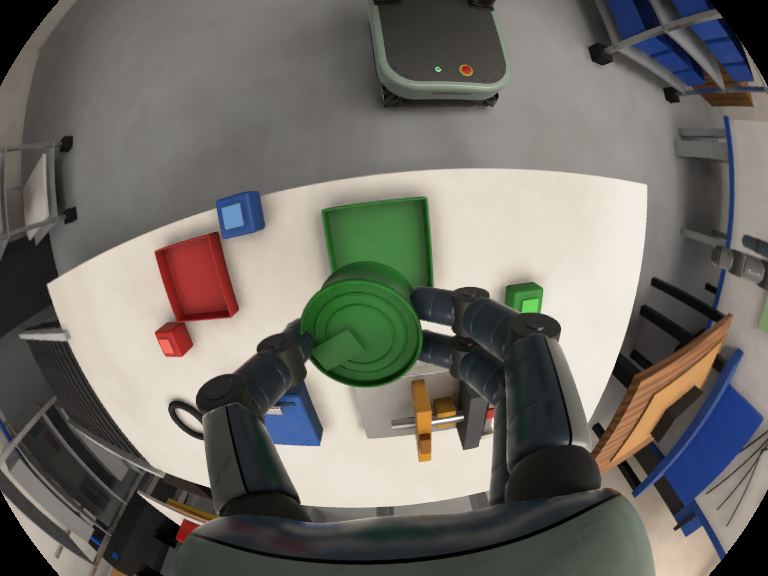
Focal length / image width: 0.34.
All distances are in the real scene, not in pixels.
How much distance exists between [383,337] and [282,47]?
4.445 feet

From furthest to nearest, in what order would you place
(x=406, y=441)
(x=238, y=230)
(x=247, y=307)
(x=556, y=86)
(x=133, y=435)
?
1. (x=556, y=86)
2. (x=133, y=435)
3. (x=406, y=441)
4. (x=247, y=307)
5. (x=238, y=230)

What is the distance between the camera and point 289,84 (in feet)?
2.740

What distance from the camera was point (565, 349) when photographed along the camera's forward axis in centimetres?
42.3

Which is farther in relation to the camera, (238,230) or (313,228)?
(313,228)

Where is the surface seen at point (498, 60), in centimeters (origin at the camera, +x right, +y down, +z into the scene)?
(40.1, -79.7, 60.6)

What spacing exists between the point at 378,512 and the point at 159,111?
8.217ft

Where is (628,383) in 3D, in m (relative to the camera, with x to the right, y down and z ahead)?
(0.849, 0.332, 0.581)

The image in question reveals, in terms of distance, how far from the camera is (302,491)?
0.593m

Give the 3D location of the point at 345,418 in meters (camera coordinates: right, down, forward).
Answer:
(-0.075, 0.254, 0.462)

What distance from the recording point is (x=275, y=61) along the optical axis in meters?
0.783

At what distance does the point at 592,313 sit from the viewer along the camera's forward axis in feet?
1.302

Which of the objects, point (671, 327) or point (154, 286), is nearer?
point (154, 286)

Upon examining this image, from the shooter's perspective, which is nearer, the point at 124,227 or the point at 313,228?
the point at 313,228

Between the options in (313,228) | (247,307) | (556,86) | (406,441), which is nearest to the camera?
(313,228)

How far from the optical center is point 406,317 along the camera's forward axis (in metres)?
0.112

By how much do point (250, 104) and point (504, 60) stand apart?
41.27 inches

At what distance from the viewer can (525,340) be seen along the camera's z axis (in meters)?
0.066

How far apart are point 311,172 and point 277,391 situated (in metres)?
1.070

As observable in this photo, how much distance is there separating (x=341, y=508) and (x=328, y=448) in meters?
2.511

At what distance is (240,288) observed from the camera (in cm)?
36.3

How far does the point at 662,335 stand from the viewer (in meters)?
1.404

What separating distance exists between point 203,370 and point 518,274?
603mm
